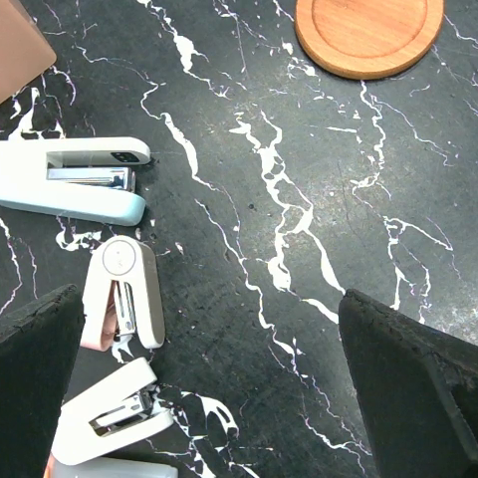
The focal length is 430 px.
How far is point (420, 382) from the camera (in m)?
0.095
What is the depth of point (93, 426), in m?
0.234
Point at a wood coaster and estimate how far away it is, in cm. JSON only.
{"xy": [365, 37], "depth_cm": 26.4}
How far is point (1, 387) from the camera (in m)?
0.089
